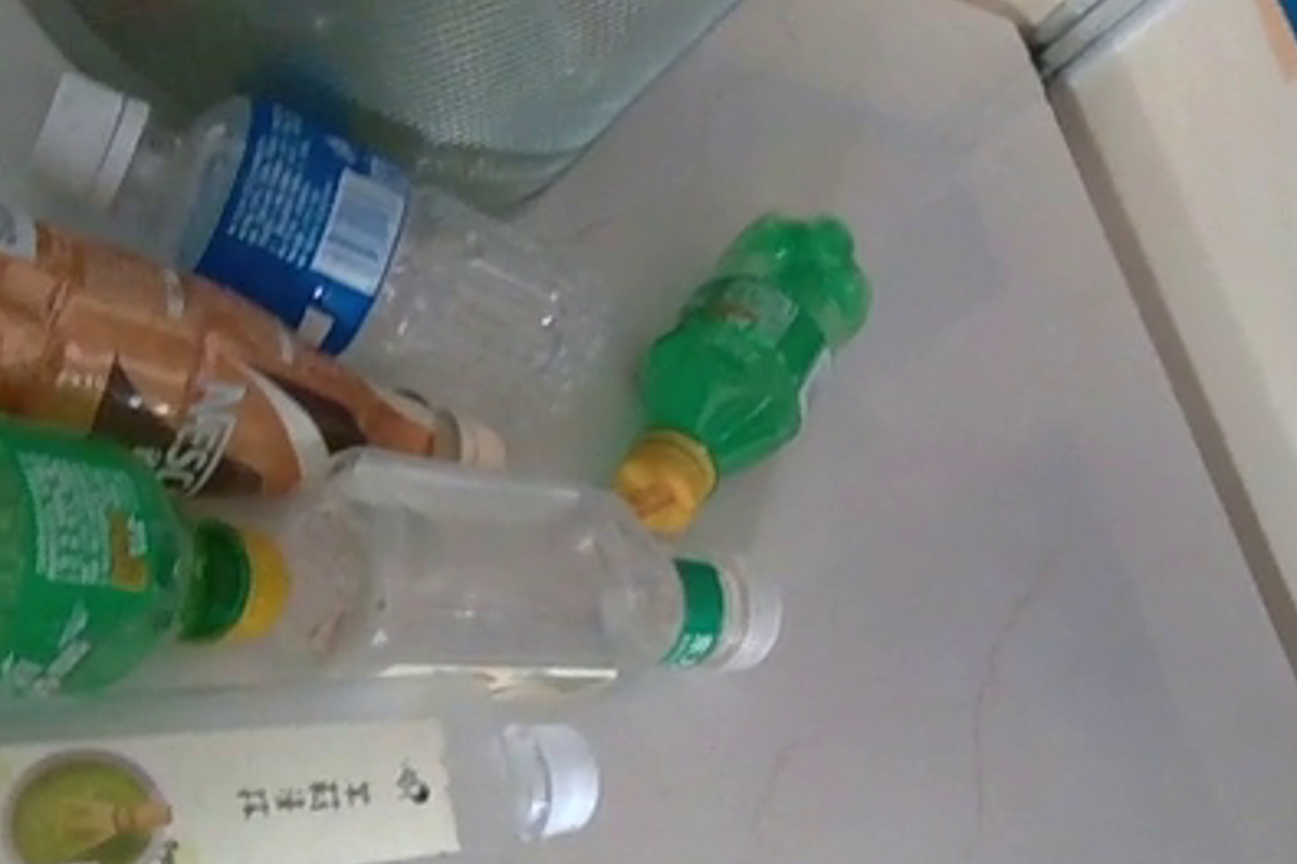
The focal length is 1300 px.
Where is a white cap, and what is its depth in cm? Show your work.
Position in the image: (93, 129)
Edge pixels: (66, 195), (107, 91)
Size in the image = √((107 − 66)² + (195 − 91)²) = 112 px
Actual size ≈ 2.9 cm
Depth = focal length × actual size / size in the image = 1300 × 2.9 / 112 = 33.7 cm
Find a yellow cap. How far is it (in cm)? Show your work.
Position in the image: (671, 474)
Edge pixels: (628, 454), (701, 503)
Size in the image = √((701 − 628)² + (503 − 454)²) = 88 px
Actual size ≈ 2.9 cm
Depth = focal length × actual size / size in the image = 1300 × 2.9 / 88 = 42.8 cm
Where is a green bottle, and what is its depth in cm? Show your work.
Position in the image: (727, 382)
Edge pixels: (679, 322), (803, 420)
Size in the image = √((803 − 679)² + (420 − 322)²) = 158 px
Actual size ≈ 5.5 cm
Depth = focal length × actual size / size in the image = 1300 × 5.5 / 158 = 45.3 cm
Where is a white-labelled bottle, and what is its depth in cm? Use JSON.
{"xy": [392, 277], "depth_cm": 36.0}
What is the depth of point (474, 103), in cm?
38.3
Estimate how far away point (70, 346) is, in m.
0.288
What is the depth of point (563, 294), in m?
0.390
